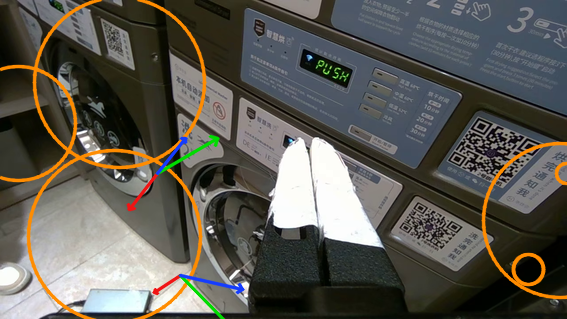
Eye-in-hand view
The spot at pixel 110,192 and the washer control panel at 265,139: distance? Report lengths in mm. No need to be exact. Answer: 1066
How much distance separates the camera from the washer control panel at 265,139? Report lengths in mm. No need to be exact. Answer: 489
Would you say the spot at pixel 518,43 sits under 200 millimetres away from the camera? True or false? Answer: false
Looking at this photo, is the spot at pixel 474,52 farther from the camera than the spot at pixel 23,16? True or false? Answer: false
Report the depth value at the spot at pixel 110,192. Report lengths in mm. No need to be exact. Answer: 1252
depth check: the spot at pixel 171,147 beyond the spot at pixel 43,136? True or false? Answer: false
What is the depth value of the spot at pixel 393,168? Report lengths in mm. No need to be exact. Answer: 380
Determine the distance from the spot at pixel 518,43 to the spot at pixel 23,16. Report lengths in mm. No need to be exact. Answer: 1235
